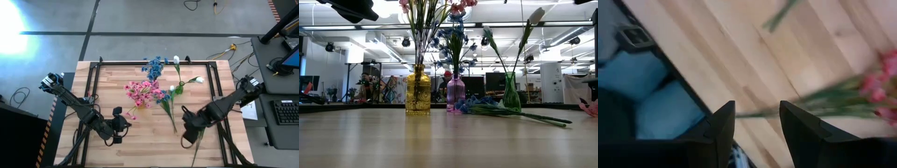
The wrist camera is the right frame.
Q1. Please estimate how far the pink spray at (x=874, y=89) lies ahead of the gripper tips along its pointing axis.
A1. Around 11.1 cm forward.

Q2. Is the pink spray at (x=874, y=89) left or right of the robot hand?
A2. Pretty sure it's right.

